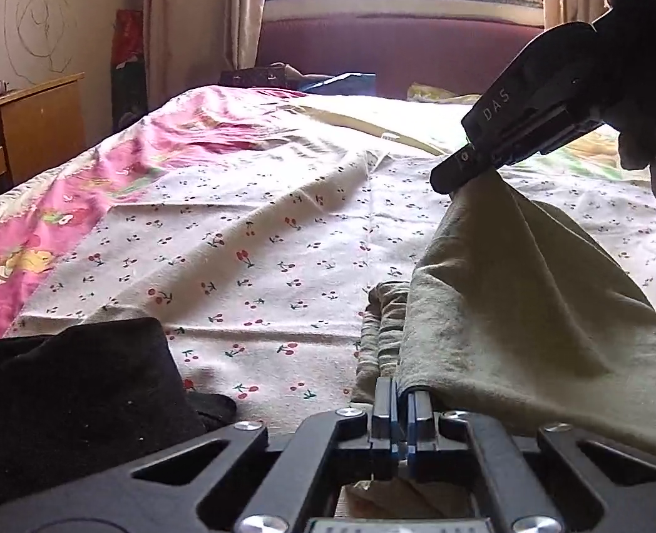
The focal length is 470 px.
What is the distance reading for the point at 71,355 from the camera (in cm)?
19.8

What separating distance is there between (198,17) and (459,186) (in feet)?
7.17

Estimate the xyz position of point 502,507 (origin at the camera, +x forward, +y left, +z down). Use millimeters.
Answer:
(61, -26, 37)

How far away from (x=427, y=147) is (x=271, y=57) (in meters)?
1.63

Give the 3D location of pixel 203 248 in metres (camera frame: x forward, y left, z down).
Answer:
(0.358, 0.098, -0.014)

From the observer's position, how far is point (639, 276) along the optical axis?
0.36m

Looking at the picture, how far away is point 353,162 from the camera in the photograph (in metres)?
0.56

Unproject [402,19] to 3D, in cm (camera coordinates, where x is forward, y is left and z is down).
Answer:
(193.7, -31.1, -115.1)

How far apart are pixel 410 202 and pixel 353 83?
136.5 cm

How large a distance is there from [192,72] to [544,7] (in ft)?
5.47

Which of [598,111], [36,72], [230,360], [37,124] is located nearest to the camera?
[598,111]

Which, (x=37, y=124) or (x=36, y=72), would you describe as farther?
(x=36, y=72)

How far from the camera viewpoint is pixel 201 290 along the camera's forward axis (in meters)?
0.34

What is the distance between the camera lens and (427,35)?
76.13 inches

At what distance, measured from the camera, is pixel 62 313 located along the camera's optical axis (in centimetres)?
31.9

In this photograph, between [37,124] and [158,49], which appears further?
[158,49]

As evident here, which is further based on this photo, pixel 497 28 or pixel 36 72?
pixel 497 28

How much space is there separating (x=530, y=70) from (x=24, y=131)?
130.6 centimetres

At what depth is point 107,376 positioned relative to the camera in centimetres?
19.5

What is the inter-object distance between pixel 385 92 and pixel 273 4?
0.74m

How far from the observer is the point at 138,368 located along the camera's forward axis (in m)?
0.20

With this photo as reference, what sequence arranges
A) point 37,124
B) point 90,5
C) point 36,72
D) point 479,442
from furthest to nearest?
1. point 90,5
2. point 36,72
3. point 37,124
4. point 479,442

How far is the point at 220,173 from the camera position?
625 millimetres
